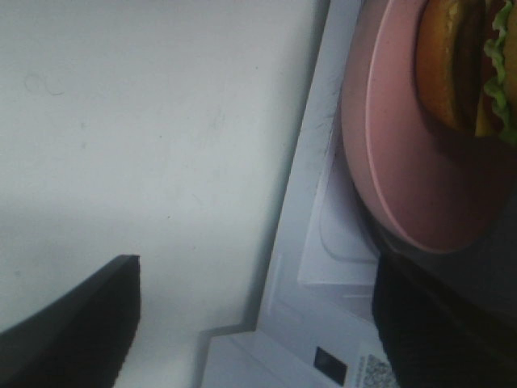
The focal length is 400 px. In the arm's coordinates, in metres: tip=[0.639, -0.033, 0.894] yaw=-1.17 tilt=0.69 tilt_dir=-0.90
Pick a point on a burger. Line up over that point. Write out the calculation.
Burger: at (467, 36)
Going straight down, the gripper lands at: (107, 202)
Offset right in the picture ~ 0.217 m
Offset up in the picture ~ 0.096 m
Picture right, in the arm's axes = (cos(yaw), sin(yaw)) = (cos(-1.17), sin(-1.17)) = (0.390, -0.921)
Picture up, in the arm's axes = (-sin(yaw), cos(yaw)) = (0.921, 0.390)
Move = offset right * picture right + offset up * picture up = 0.217 * (0.390, -0.921) + 0.096 * (0.921, 0.390) = (0.173, -0.162) m
Target = tip + move = (0.639, -0.033) + (0.173, -0.162) = (0.812, -0.195) m
Length of the move = sqrt(0.173**2 + (-0.162)**2) = 0.237 m
Lined up before moving (within 0.02 m)? 0.237 >= 0.02, so no
